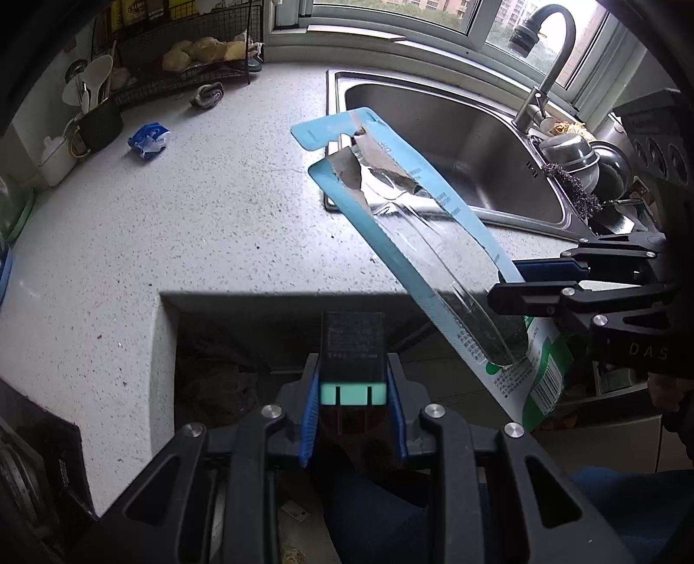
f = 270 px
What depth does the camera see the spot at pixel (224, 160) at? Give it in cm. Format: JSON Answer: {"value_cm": 26.3}
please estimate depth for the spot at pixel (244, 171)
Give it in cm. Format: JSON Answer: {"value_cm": 25.8}
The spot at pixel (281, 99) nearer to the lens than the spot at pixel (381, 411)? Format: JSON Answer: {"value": false}
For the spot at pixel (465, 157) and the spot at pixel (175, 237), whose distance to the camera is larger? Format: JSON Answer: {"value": "spot at pixel (465, 157)"}
